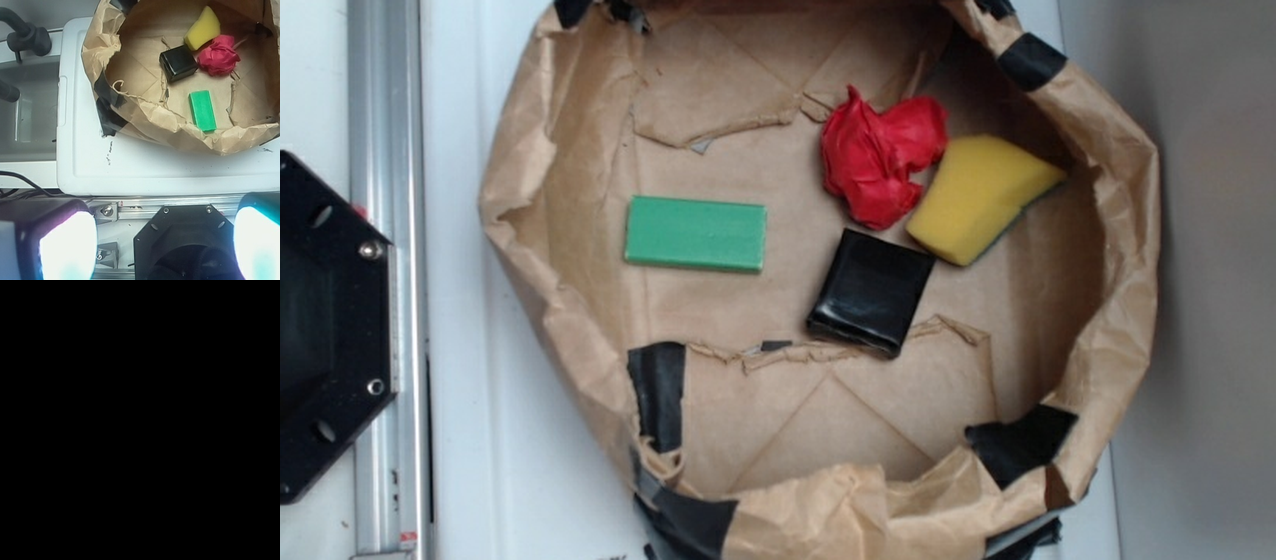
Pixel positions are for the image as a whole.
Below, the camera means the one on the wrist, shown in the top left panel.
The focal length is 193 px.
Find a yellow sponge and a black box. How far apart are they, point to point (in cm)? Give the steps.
Yellow sponge: at (203, 28), depth: about 27.7 cm
Black box: at (178, 62), depth: about 27.9 cm
Difference in the image plane: about 6.3 cm
Depth difference = 27.9 - 27.7 = 0.2 cm
Distance = sqrt(difference in the image plane^2 + depth difference^2) = sqrt(6.3^2 + 0.2^2) = 6.3 cm
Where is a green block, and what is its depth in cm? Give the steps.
Pixel: (203, 109)
Edge pixels: (192, 114), (212, 109)
Span in the image = sqrt((212 - 192)^2 + (114 - 109)^2) = 21 px
Real span: about 3.1 cm
Distance = focal length * real span / span in the image = 193 * 3.1 / 21 = 28.5 cm
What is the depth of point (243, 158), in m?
0.29
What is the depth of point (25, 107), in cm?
31.3
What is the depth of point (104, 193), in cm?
28.8
